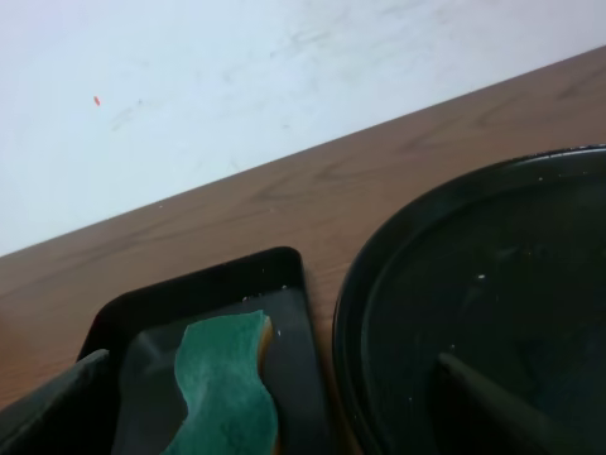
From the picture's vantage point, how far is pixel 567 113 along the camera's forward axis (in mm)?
474

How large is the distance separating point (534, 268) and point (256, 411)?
0.217 metres

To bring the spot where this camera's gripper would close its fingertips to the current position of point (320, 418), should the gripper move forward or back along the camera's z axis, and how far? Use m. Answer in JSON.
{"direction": "forward", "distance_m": 0.160}

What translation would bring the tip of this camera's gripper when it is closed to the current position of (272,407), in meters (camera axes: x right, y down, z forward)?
(-0.011, 0.075, 0.150)

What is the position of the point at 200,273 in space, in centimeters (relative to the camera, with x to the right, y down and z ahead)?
(-9.0, 4.0, 35.3)

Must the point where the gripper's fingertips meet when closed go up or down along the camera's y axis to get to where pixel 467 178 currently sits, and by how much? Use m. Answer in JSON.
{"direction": "up", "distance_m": 0.079}

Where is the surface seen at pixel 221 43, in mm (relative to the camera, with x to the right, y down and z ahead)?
(-106, -237, 522)

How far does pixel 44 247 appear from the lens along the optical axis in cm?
60.4

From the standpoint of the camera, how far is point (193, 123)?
1.859 feet

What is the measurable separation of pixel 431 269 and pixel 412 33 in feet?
1.246

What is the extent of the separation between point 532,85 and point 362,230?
0.343 metres

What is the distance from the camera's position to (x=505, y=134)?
18.71 inches

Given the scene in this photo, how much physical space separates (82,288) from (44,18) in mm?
329

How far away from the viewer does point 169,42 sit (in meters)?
0.509

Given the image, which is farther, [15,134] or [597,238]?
[15,134]

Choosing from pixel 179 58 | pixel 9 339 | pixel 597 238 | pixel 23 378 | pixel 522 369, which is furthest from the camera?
pixel 179 58

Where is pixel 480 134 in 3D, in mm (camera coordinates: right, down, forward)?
(204, -108, 490)

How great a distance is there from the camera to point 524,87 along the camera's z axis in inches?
21.95

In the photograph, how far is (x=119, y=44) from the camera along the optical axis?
1.635ft

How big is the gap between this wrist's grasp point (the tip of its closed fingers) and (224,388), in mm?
184

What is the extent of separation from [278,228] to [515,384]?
0.275 metres

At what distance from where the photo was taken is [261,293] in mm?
366

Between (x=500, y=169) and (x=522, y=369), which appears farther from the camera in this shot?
(x=500, y=169)

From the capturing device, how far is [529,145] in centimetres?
44.2

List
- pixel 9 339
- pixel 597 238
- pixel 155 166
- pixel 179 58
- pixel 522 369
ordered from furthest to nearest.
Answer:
1. pixel 155 166
2. pixel 179 58
3. pixel 9 339
4. pixel 597 238
5. pixel 522 369

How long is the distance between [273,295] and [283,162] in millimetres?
276

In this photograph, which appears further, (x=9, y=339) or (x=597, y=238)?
(x=9, y=339)
